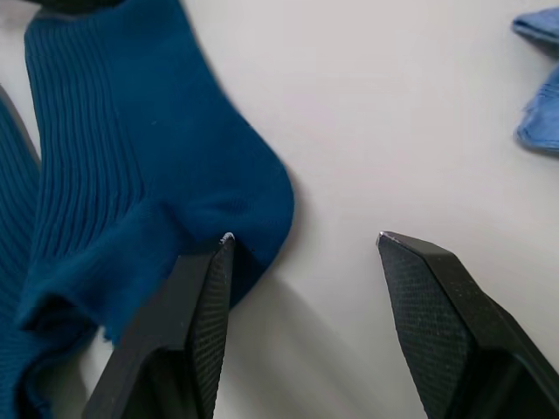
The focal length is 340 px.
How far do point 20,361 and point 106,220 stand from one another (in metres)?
0.046

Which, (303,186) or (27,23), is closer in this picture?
(303,186)

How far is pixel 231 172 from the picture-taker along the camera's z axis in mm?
122

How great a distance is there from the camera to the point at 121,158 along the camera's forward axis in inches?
5.18

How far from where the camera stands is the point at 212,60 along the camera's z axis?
14.3 centimetres

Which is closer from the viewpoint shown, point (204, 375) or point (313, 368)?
point (204, 375)

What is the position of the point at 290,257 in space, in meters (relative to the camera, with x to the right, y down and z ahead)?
(0.004, 0.015, 0.104)

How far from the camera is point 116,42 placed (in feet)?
0.512

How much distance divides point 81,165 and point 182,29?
76 mm

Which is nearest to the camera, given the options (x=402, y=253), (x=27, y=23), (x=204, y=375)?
(x=204, y=375)

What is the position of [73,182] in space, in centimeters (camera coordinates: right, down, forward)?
(-7.8, -1.0, 12.9)

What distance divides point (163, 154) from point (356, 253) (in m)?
0.076

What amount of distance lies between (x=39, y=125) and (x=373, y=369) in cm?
15.5

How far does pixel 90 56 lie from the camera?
0.503ft

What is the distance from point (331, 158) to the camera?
115 millimetres

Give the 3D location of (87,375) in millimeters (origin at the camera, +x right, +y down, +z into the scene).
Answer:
(-52, 46, 93)

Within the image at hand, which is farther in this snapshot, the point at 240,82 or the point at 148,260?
the point at 240,82

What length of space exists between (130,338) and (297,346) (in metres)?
0.050

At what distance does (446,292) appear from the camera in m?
0.066

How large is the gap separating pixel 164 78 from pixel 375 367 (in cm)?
13.1

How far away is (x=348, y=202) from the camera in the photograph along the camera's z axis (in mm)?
109

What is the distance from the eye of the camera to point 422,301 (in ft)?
0.248

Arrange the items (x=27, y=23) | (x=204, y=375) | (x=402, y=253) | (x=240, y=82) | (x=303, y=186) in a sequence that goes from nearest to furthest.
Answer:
(x=204, y=375), (x=402, y=253), (x=303, y=186), (x=240, y=82), (x=27, y=23)
